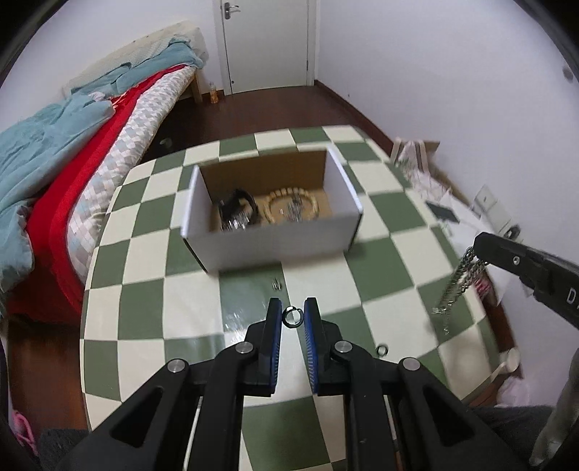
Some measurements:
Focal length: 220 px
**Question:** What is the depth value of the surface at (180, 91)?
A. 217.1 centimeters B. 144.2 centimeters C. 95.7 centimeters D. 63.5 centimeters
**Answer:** C.

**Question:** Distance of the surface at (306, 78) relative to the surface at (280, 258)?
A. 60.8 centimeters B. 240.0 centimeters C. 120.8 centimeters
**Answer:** B.

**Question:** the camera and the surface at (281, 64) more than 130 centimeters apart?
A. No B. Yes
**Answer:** B.

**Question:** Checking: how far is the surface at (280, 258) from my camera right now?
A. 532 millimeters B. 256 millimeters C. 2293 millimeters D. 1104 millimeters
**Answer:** B.

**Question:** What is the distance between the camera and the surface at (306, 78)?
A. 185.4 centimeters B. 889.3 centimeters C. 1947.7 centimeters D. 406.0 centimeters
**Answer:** A.

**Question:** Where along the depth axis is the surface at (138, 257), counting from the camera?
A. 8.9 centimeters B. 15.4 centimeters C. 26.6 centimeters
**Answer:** C.

